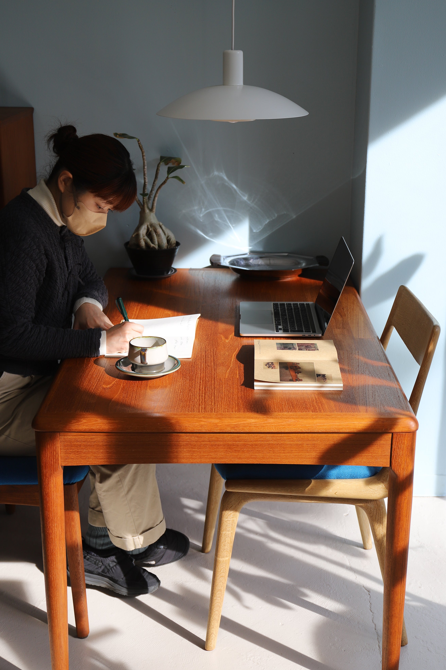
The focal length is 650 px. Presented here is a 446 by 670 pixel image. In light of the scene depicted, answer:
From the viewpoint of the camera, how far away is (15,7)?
2521 millimetres

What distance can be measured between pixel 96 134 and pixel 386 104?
105 cm

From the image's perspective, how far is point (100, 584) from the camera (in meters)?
2.00

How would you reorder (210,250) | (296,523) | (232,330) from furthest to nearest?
(210,250) > (296,523) > (232,330)

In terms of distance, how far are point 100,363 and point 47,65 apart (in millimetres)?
1476

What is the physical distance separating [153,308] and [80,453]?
2.81 feet

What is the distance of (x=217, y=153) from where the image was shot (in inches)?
106

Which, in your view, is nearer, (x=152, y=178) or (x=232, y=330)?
(x=232, y=330)

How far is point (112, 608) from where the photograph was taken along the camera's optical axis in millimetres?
1949

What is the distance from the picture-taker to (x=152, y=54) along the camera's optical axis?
8.44 feet

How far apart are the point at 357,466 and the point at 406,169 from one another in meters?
1.11

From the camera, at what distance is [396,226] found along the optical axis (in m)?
2.32

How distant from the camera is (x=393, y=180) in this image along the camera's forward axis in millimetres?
2275

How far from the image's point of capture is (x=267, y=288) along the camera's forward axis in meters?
2.46

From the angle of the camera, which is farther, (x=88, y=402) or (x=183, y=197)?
(x=183, y=197)

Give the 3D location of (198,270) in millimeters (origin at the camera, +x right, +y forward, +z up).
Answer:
(-103, 2708, 268)

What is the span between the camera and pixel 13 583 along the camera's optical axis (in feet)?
6.71

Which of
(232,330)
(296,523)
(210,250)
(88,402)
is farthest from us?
(210,250)

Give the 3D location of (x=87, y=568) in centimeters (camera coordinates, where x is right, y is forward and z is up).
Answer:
(-42, 202, -72)

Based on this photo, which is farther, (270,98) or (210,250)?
(210,250)

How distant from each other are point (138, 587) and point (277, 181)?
1659mm

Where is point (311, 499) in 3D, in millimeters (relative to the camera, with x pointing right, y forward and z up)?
(233, 1711, -430)

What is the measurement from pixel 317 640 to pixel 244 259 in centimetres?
146
